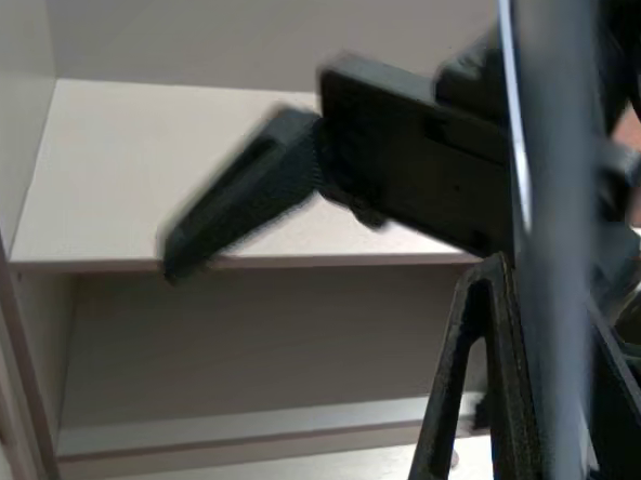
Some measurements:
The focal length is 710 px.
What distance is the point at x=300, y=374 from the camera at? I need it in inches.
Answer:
roughly 47.4 in
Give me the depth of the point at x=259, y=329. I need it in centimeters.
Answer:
roughly 128.2 cm
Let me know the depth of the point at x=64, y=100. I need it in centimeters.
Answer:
roughly 117.8 cm
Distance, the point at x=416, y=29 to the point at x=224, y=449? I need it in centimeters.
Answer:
roughly 75.8 cm
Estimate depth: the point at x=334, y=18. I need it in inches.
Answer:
roughly 47.3 in
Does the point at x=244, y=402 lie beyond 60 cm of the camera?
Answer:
yep
